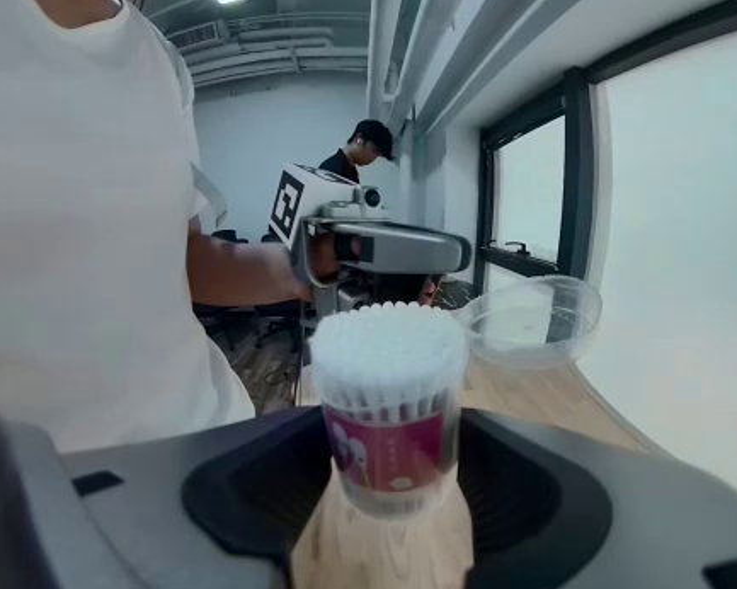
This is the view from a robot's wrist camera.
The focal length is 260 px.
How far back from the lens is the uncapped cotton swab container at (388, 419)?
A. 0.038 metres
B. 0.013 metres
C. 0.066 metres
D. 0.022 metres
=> C
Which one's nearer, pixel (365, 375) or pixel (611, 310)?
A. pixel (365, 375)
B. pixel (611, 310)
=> A
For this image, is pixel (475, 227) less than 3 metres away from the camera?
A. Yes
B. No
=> A
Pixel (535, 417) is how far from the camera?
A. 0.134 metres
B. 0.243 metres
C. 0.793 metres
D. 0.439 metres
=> D
